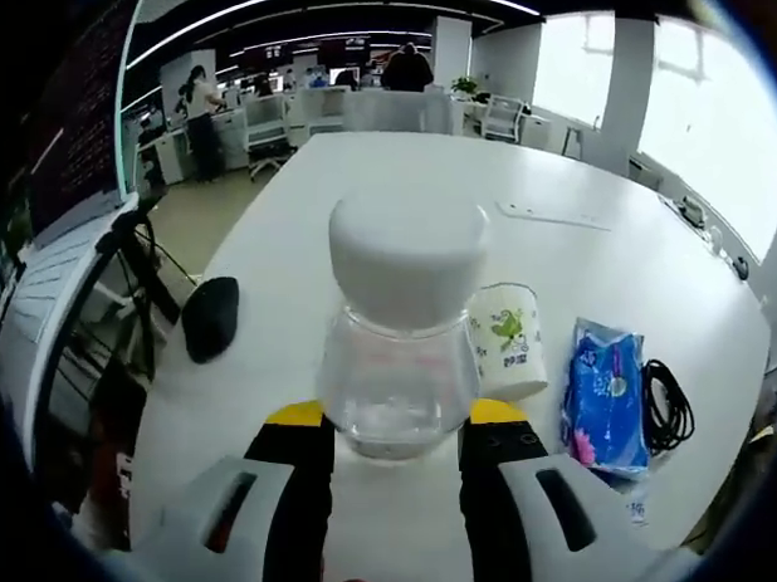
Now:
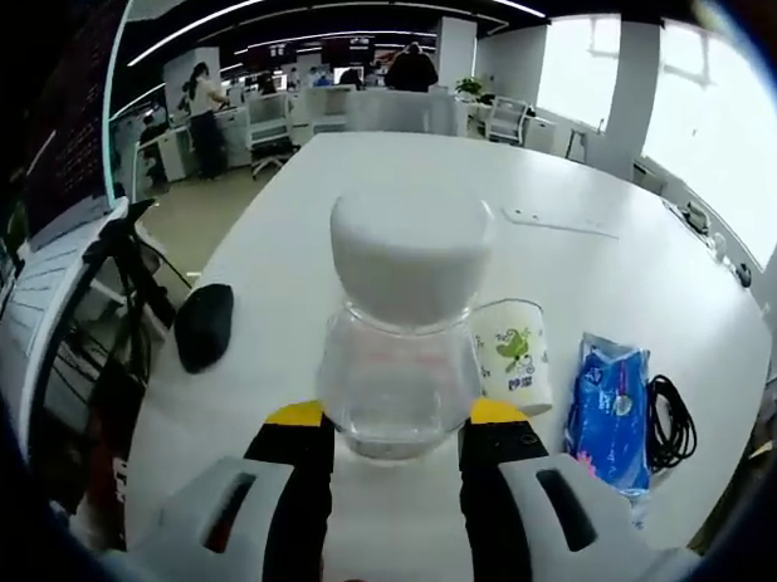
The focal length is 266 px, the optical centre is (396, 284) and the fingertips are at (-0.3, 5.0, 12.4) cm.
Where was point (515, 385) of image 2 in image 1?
[510, 362]
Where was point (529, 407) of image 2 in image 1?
[524, 384]
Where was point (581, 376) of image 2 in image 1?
[576, 358]
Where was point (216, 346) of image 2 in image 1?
[222, 336]
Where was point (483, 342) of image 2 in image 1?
[479, 324]
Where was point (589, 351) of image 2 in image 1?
[582, 335]
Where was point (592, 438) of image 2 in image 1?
[589, 417]
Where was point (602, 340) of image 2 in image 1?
[596, 324]
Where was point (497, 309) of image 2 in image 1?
[492, 293]
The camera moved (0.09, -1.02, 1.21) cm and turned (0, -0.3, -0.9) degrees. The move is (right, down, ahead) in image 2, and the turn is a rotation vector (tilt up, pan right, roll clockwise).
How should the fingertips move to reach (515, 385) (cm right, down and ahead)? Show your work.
Match in image 1: (510, 362)
Lens distortion: too large to triangulate
Estimated depth ≈ 14.5 cm
Right of the camera ≈ 7.4 cm
Down from the camera ≈ 6.2 cm
From the fingertips = (right, down, depth) − fingertips = (7.4, 6.2, 14.5) − (-0.3, 5.0, 12.4) = (7.7, 1.2, 2.1) cm
Would closing now pinch that exact spot? no
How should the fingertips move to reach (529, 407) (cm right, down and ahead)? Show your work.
Match in image 1: (524, 384)
Lens distortion: too large to triangulate
Estimated depth ≈ 14.0 cm
Right of the camera ≈ 8.5 cm
Down from the camera ≈ 7.8 cm
From the fingertips = (right, down, depth) − fingertips = (8.5, 7.8, 14.0) − (-0.3, 5.0, 12.4) = (8.8, 2.8, 1.6) cm
Would closing now pinch that exact spot? no
